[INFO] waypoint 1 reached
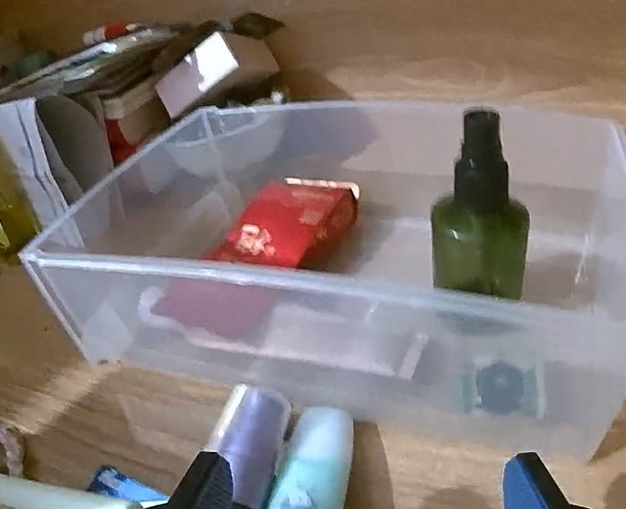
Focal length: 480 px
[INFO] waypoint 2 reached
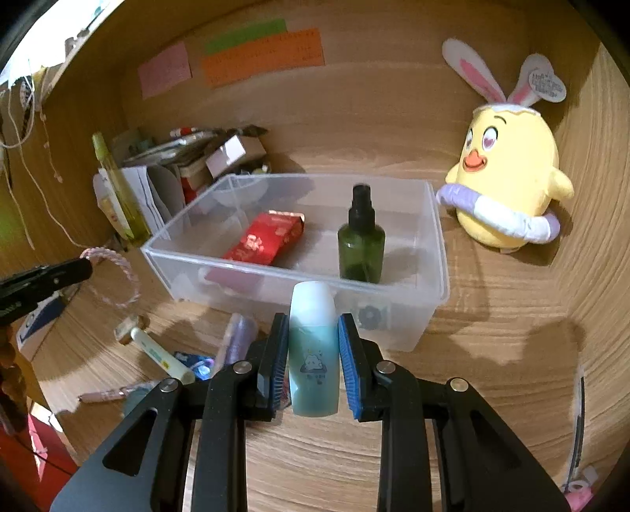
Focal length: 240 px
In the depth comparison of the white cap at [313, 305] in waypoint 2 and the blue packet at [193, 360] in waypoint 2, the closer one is the white cap.
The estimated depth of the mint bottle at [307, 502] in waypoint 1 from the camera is 136 millimetres.
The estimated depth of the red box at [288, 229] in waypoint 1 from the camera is 262 millimetres.
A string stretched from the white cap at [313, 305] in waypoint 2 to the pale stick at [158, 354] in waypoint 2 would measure 157 millimetres.
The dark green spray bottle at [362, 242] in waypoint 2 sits 195 millimetres from the camera.
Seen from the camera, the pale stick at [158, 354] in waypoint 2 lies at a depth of 170 millimetres.
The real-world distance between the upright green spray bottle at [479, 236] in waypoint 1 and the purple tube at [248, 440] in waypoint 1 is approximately 115 millimetres.
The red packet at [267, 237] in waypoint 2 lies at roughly 268 millimetres from the camera.
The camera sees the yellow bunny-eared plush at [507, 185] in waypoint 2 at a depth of 170 millimetres.
